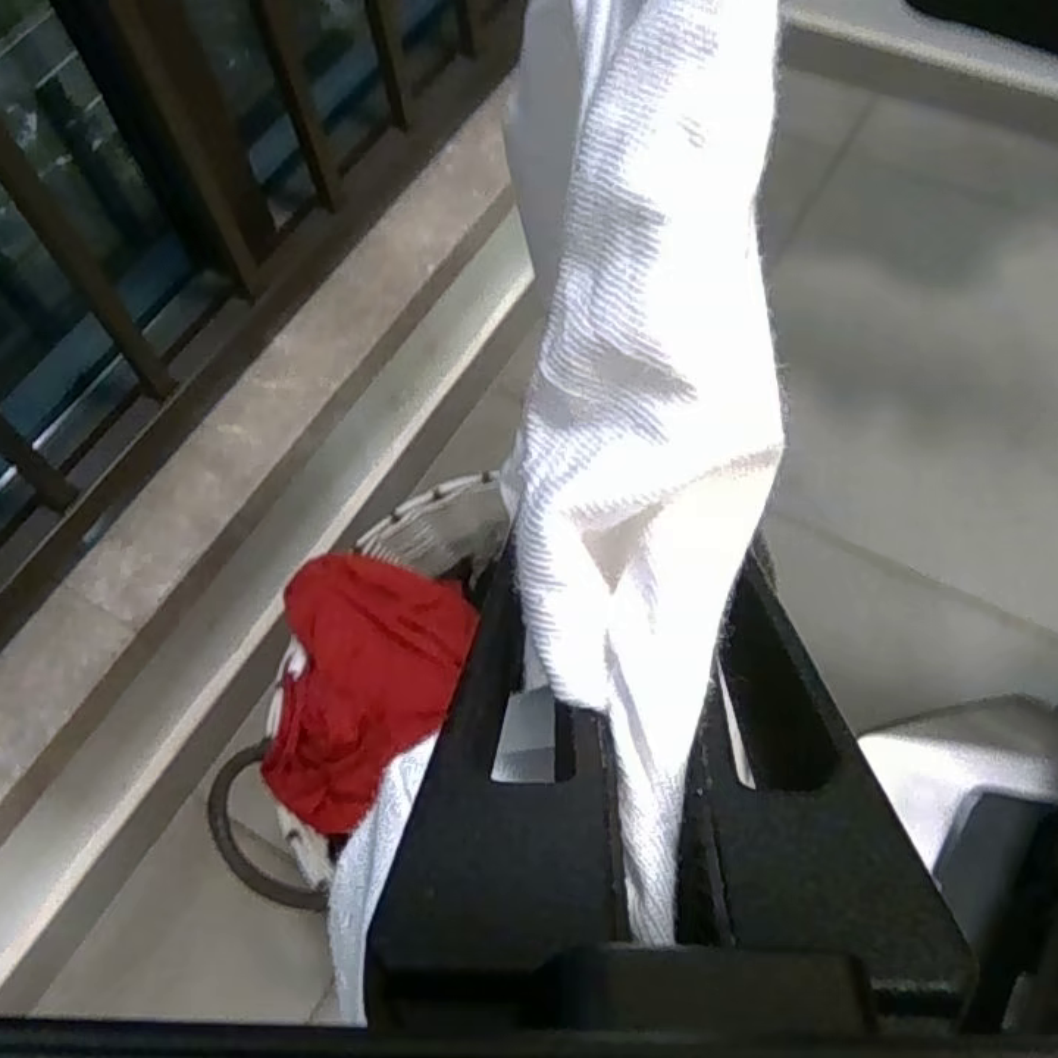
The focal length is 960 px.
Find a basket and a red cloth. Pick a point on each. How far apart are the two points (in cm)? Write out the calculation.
Basket: at (444, 531), depth ≈ 82.8 cm
Red cloth: at (385, 622), depth ≈ 69.8 cm
Gap in the image plane ≈ 7.4 cm
Depth gap = 82.8 - 69.8 = 13.0 cm
Distance = sqrt(gap in the image plane^2 + depth gap^2) = sqrt(7.4^2 + 13.0^2) = 15.0 cm
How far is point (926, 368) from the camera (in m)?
1.216
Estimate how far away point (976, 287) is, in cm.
126.5
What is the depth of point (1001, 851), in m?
0.719
